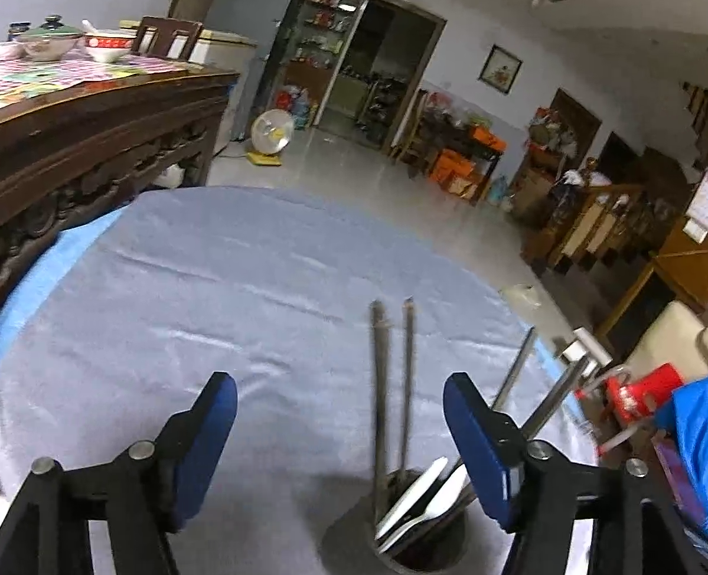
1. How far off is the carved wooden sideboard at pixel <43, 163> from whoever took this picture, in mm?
267 mm.
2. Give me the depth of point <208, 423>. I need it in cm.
8.5 cm.
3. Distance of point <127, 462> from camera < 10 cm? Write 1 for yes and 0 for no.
1
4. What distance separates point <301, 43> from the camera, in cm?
355.1 cm.
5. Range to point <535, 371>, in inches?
22.1 in.
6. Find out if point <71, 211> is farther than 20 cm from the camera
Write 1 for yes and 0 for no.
1
